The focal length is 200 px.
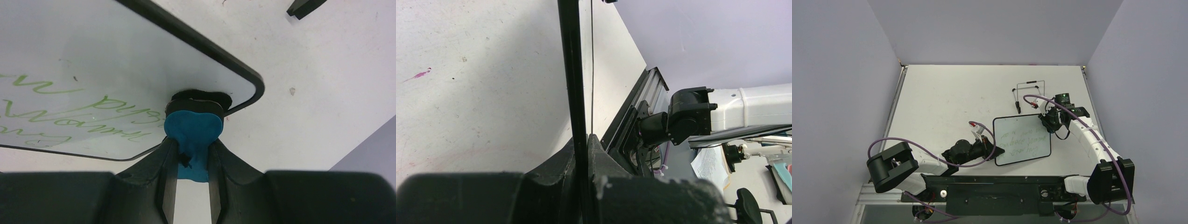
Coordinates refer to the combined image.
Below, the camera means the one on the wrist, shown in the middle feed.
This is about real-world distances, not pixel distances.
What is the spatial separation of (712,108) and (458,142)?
349mm

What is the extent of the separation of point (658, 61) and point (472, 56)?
1.837 feet

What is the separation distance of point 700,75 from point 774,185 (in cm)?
194.8

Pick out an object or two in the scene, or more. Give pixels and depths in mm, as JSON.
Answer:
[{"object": "small purple stain", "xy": [421, 73], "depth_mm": 176}]

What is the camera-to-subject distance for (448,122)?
0.593ft

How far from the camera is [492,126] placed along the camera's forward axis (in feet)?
0.690

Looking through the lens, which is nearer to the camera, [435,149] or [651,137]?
[435,149]

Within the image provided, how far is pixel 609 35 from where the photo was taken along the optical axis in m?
0.481

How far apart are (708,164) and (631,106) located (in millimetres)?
494

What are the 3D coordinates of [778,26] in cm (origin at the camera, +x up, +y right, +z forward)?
(21.1, 44.7, 48.1)

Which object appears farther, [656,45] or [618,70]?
[656,45]

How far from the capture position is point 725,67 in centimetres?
57.7

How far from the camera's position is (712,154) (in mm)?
829

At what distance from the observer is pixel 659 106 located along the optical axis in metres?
0.595

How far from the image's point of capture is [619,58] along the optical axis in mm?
486

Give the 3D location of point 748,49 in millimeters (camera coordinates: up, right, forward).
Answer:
(171, 414, 531)

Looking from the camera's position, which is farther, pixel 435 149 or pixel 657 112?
pixel 657 112

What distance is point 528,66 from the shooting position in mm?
269
